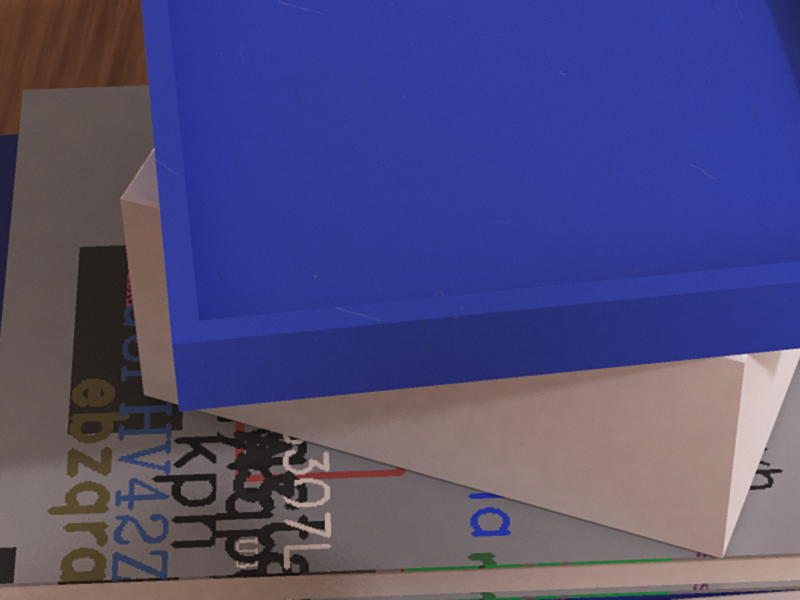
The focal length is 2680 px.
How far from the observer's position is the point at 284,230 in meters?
0.491

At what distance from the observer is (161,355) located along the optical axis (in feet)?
1.744

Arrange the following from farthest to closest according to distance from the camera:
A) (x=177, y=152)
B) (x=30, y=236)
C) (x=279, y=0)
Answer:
(x=30, y=236)
(x=279, y=0)
(x=177, y=152)

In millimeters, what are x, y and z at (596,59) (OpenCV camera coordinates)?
(38, -47, 524)

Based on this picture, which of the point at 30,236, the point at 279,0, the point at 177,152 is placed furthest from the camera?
the point at 30,236

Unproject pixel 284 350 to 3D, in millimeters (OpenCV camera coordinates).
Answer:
(-20, 9, 457)

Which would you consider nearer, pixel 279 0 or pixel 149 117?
pixel 279 0

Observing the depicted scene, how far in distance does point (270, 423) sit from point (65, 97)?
0.374ft

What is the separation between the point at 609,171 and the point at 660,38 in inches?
1.58

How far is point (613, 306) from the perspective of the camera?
45.9 cm

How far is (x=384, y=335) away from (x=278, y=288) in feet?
0.103

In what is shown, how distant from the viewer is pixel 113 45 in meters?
0.701

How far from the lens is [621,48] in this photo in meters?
0.526

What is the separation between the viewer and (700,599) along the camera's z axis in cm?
52.4

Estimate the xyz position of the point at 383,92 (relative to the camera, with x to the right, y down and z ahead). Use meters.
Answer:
(-0.003, -0.040, 0.518)

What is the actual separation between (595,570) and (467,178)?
0.264ft

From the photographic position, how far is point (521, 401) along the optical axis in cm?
50.1

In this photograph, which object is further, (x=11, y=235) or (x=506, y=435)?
(x=11, y=235)

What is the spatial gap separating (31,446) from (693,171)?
143mm

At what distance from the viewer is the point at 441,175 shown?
0.501m

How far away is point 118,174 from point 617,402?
149mm

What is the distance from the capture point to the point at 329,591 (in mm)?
518

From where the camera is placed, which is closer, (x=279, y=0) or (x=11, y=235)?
(x=279, y=0)
